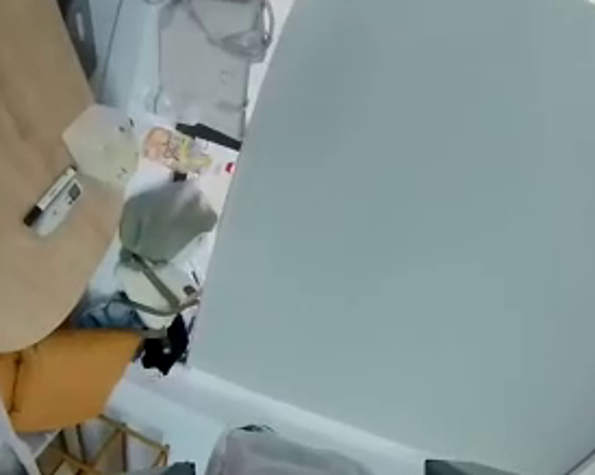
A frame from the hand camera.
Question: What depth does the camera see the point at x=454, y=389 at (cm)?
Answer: 110cm

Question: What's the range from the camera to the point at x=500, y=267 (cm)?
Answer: 96cm

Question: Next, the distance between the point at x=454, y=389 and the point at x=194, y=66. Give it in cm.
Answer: 141cm

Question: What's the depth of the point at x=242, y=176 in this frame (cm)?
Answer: 109cm

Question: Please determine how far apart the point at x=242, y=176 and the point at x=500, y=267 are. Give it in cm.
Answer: 90cm

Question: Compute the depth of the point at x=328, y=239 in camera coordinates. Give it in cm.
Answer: 107cm

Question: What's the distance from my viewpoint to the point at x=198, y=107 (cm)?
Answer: 93cm

